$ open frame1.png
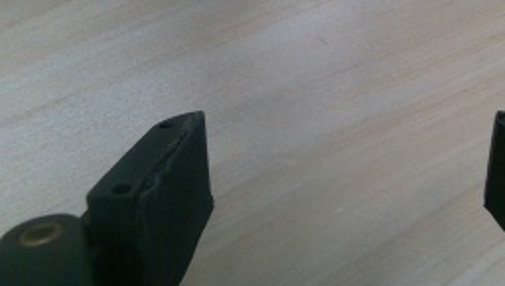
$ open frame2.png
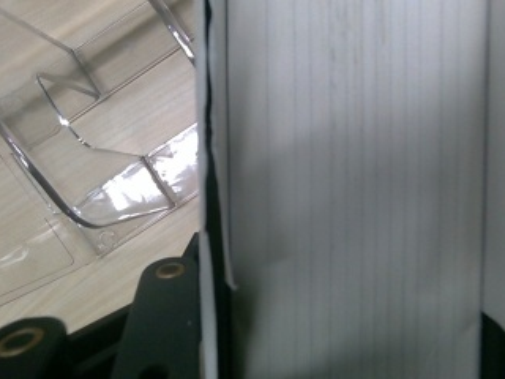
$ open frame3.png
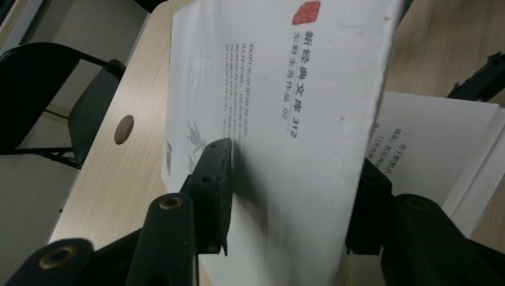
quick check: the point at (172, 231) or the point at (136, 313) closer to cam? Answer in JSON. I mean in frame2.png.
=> {"value": "point at (136, 313)"}
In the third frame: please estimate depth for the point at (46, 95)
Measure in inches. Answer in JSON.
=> {"value_in": 32.5}
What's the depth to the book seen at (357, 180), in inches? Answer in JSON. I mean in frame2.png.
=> {"value_in": 2.5}
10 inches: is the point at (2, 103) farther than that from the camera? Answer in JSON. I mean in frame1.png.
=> {"value": false}
